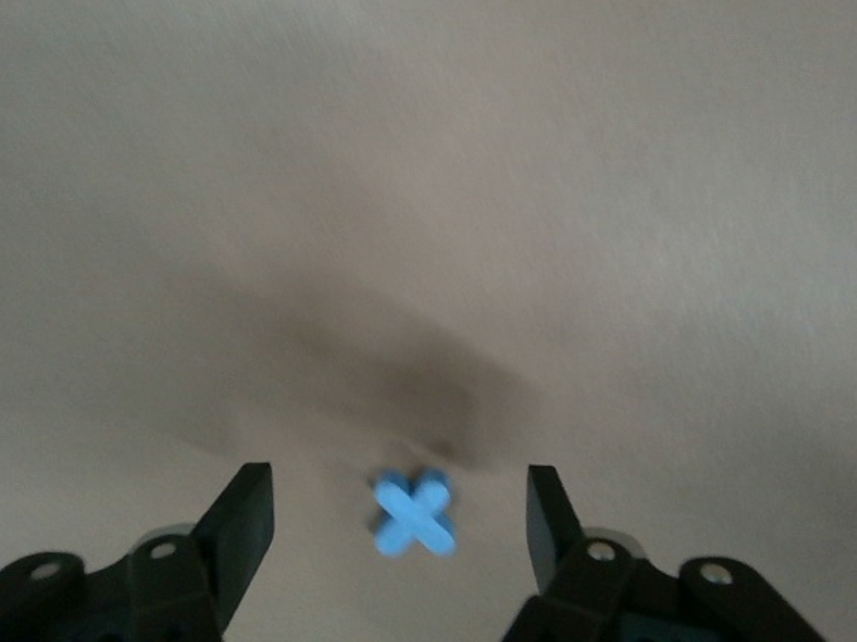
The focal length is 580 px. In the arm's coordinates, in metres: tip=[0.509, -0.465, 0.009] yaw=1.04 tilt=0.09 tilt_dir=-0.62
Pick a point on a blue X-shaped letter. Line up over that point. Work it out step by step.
Blue X-shaped letter: pixel (414, 515)
Where the gripper would land: (401, 489)
Offset right in the picture ≈ 0.004 m
Offset up in the picture ≈ -0.009 m
Picture right, in the arm's axes = (cos(yaw), sin(yaw)) = (cos(1.04), sin(1.04)) = (0.506, 0.862)
Picture up, in the arm's axes = (-sin(yaw), cos(yaw)) = (-0.862, 0.506)
Move = offset right · picture right + offset up · picture up = 0.004 · (0.506, 0.862) + (-0.009) · (-0.862, 0.506) = (0.010, -0.001) m
New position = tip + move = (0.509, -0.465) + (0.010, -0.001) = (0.519, -0.466) m
Length of the move = √(0.010² + (-0.001)²) = 0.010 m
Already lined up (within 0.02 m)? 0.010 < 0.02, so yes
